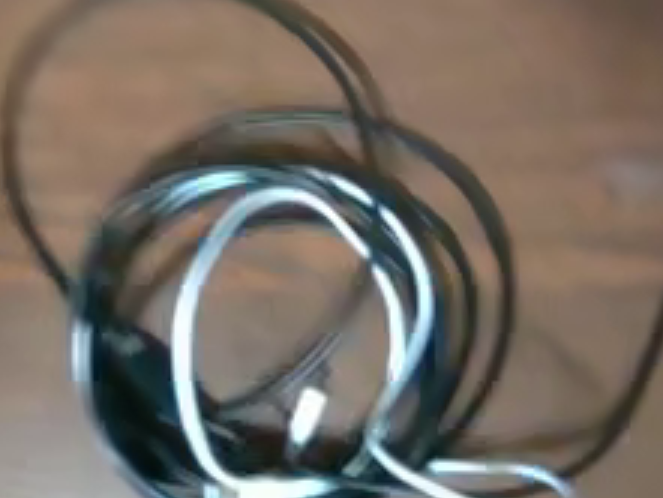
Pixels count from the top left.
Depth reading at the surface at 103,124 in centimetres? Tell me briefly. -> The distance between the lens and the surface at 103,124 is 39.7cm.
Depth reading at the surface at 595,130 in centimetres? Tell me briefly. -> The distance between the lens and the surface at 595,130 is 39.1cm.
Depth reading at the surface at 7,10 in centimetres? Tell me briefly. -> The distance between the lens and the surface at 7,10 is 40.4cm.
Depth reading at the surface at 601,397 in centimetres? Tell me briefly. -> The distance between the lens and the surface at 601,397 is 37.9cm.
